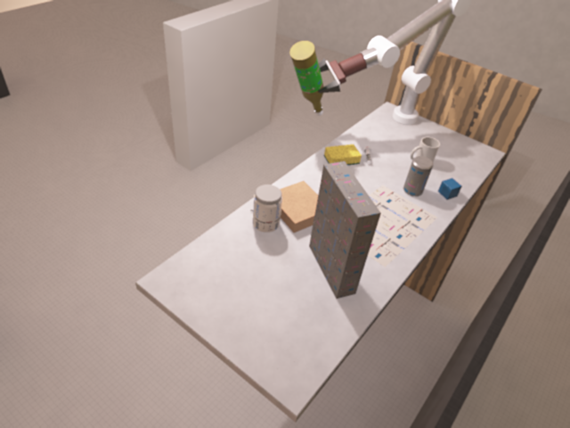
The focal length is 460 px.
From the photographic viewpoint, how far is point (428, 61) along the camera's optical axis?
5.512 feet

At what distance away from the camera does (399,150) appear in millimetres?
1699

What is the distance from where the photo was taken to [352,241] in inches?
40.67

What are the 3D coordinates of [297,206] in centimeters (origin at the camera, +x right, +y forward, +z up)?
(3.6, 136.5, 2.2)

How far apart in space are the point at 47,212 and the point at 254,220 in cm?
180.4

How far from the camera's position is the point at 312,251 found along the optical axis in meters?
1.290

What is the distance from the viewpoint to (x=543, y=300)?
2455 millimetres

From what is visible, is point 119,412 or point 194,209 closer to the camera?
point 119,412

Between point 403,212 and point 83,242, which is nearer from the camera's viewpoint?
point 403,212

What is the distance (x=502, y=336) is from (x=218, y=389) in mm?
1399

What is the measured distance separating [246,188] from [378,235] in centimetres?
165.2

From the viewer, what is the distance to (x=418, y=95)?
1772 millimetres

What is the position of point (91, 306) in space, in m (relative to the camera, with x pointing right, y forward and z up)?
(-0.924, 2.192, -0.440)

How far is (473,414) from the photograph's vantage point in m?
1.968

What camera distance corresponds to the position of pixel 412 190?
58.64 inches

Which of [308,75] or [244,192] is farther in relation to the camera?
[244,192]

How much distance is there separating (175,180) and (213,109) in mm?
506
